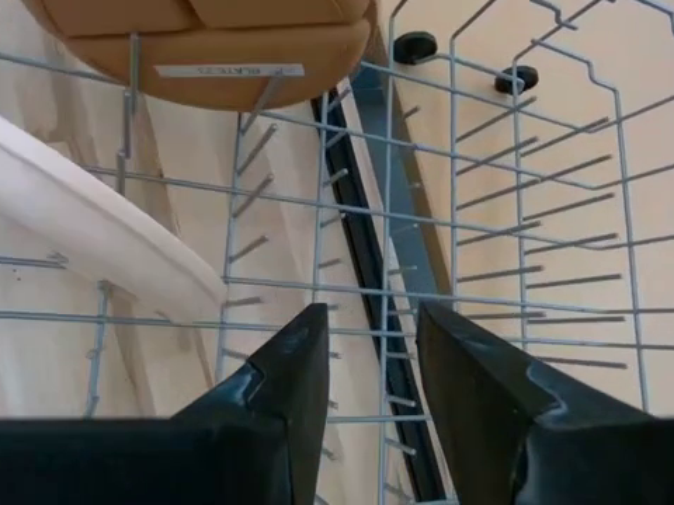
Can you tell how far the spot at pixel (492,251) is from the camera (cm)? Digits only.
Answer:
46.5
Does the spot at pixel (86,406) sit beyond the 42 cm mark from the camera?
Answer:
no
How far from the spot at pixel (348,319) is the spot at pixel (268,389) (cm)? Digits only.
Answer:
33.2
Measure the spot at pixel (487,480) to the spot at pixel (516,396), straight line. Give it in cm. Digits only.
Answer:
1.6
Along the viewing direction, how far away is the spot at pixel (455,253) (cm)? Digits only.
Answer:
41.3
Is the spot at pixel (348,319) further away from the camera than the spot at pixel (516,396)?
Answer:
yes
